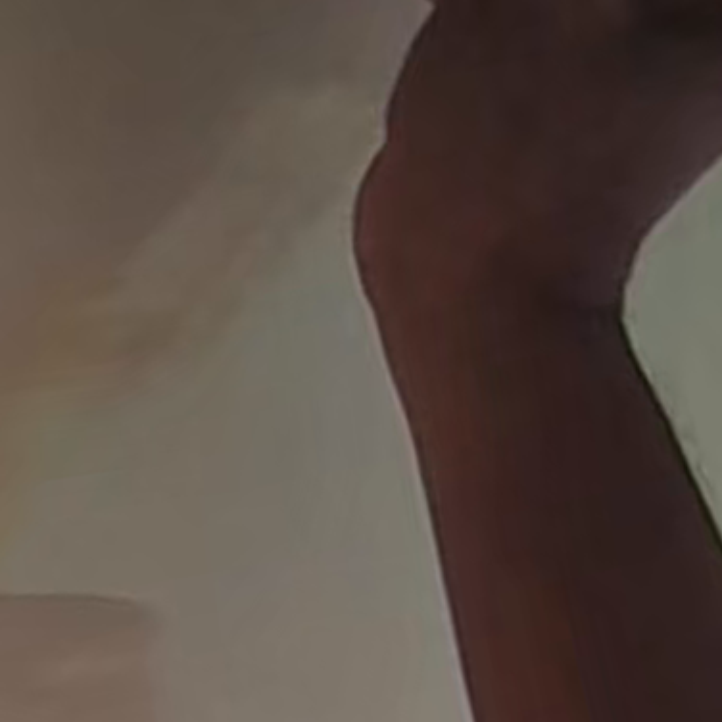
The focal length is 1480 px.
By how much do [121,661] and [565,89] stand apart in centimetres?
20.2

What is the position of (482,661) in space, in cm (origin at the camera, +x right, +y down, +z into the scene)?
(2.6, 6.4, 32.6)

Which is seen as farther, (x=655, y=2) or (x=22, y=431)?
(x=22, y=431)

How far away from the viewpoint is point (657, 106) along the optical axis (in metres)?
0.294

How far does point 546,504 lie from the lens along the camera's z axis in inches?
12.17

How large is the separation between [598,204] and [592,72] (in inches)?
1.06

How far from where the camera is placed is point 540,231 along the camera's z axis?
0.296 m

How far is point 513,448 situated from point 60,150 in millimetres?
149

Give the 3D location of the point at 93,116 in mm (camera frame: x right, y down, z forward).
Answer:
(-70, -64, 379)

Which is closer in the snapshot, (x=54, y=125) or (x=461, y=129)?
(x=461, y=129)

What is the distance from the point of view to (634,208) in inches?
11.96

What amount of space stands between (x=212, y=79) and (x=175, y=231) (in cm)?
4.1

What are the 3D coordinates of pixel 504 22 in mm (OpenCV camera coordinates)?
(29, -67, 291)

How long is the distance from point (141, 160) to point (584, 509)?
15.3 cm

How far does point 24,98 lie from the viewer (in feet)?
1.230

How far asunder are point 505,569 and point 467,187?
82 mm

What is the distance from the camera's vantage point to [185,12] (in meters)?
0.375

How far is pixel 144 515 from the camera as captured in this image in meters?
0.398

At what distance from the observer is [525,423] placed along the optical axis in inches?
12.08

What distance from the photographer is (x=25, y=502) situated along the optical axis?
388 mm

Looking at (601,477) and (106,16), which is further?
(106,16)
